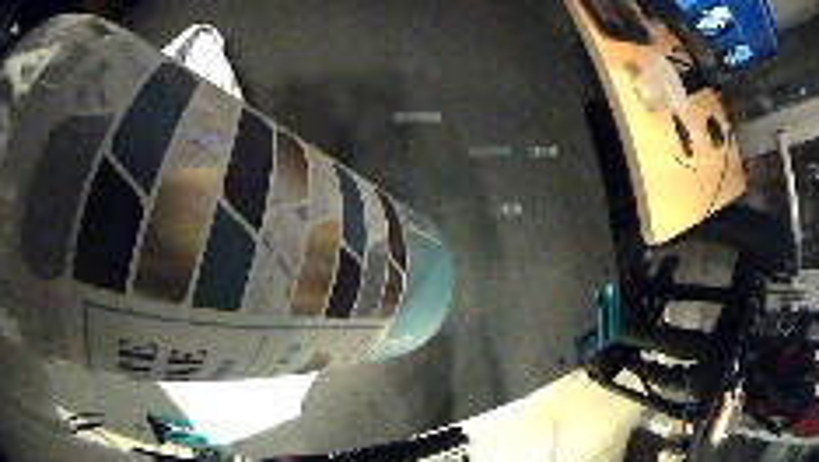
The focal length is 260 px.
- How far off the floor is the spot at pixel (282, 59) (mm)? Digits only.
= 0
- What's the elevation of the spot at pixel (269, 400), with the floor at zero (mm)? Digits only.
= 21
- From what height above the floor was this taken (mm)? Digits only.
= 235
